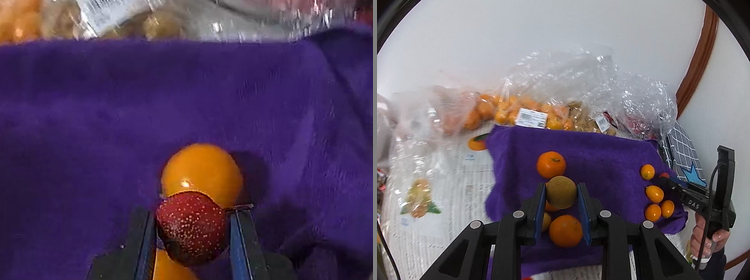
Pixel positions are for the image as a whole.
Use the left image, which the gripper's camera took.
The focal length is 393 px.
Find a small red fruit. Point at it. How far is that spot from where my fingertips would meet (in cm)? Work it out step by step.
Where the fingertips would meet: at (195, 229), depth: about 12.9 cm
Small red fruit: at (192, 227), depth: about 11.3 cm
Forward = object depth - fingertip depth = 11.3 - 12.9 = -1.6 cm
Right of the fingertips: about -0.1 cm
Down from the fingertips: about -0.5 cm
Distance = sqrt(forward^2 + right^2 + down^2) = sqrt((-1.6)^2 + (-0.1)^2 + (-0.5)^2) = 1.7 cm
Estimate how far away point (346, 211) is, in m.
0.125
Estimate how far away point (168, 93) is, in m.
0.217
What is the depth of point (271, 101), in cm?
19.4
